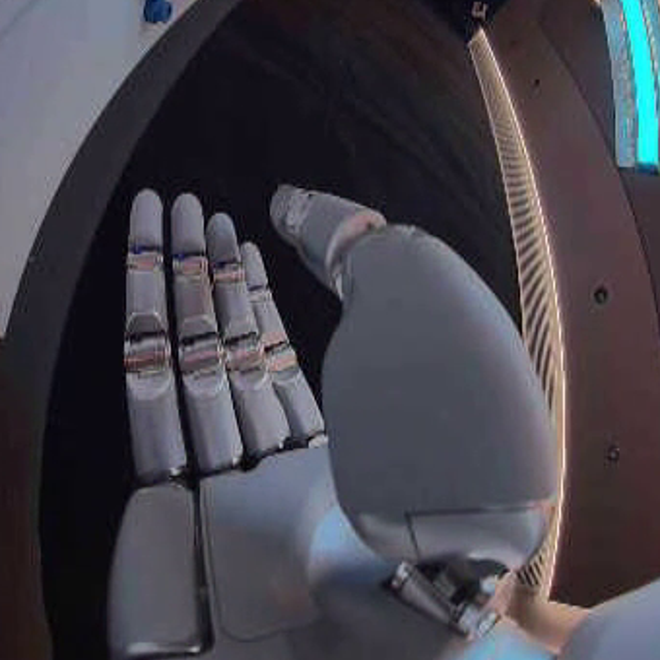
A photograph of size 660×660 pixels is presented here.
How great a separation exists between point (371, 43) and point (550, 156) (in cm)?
126.7

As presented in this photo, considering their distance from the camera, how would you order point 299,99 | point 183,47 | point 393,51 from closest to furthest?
point 183,47
point 299,99
point 393,51

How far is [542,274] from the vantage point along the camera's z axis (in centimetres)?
125.7

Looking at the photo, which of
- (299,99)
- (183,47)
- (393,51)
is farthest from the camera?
(393,51)

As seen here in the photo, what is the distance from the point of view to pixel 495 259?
1287mm

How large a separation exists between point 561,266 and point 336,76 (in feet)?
4.806

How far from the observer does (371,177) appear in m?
0.888

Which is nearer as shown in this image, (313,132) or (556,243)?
(313,132)

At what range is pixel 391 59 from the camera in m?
1.041

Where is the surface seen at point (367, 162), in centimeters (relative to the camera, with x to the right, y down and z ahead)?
(14.2, -49.9, 88.7)

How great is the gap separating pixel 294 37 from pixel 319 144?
17.31 inches

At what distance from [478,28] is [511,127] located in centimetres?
115.3

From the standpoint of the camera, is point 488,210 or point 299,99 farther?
point 488,210

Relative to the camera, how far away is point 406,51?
44.25 inches

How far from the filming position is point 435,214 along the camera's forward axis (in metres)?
1.050

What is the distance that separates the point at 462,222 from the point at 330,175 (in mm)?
746

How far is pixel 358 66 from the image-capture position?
0.916 metres

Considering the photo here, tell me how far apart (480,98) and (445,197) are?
1280 millimetres

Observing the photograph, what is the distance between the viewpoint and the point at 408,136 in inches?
40.15

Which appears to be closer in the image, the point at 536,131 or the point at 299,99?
the point at 299,99

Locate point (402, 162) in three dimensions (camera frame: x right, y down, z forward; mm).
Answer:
(308, -560, 981)

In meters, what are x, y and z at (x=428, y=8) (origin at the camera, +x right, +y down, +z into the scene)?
(0.835, -2.136, 1.420)

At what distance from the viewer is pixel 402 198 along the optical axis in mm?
955
